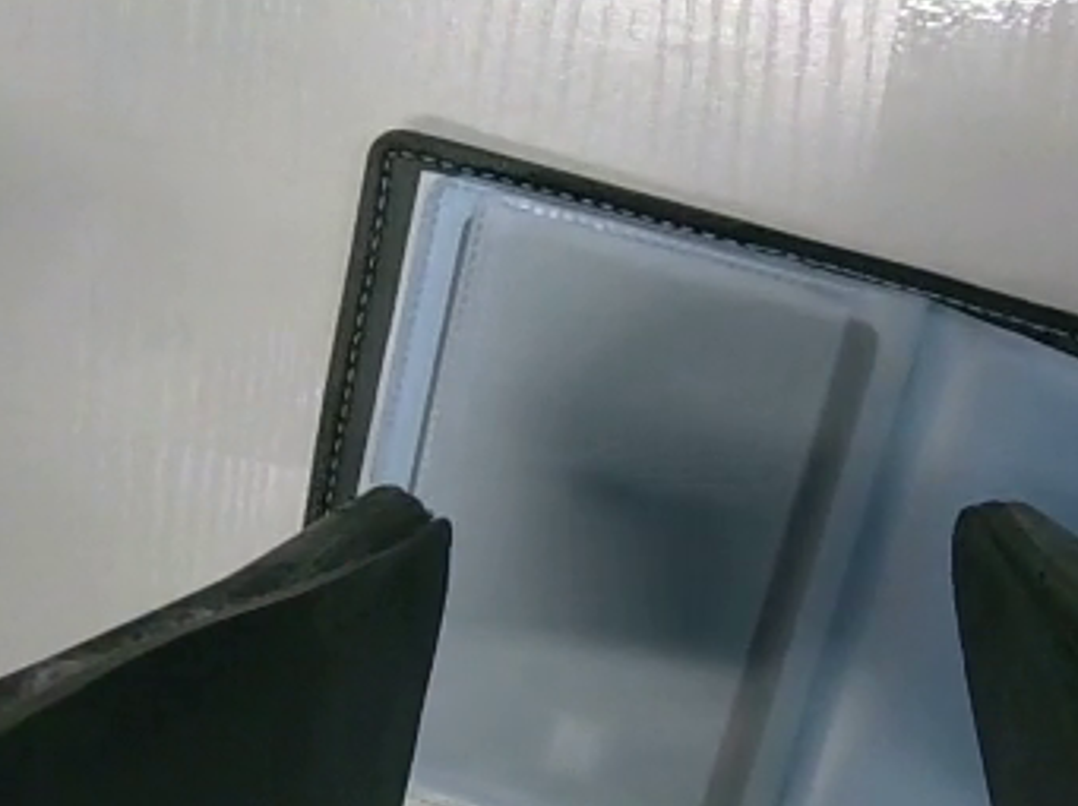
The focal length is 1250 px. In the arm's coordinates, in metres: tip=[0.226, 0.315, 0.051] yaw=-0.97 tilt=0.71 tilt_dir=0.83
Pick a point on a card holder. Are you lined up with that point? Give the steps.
Card holder: at (706, 437)
Where the gripper would land if lowered vertically: (738, 464)
Offset right in the image ≈ -0.005 m
Offset up in the image ≈ 0.003 m
Image right, in the arm's axes = (cos(yaw), sin(yaw)) = (cos(-0.97), sin(-0.97)) = (0.565, -0.825)
Image up, in the arm's axes = (-sin(yaw), cos(yaw)) = (0.825, 0.565)
Move = offset right × image right + offset up × image up = -0.005 × (0.565, -0.825) + 0.003 × (0.825, 0.565) = (0.000, 0.006) m
Goal = tip + move = (0.226, 0.315) + (0.000, 0.006) = (0.226, 0.321) m
Length of the move = √(0.000² + 0.006²) = 0.006 m
Lined up (within 0.02 m)? 0.006 < 0.02, so yes
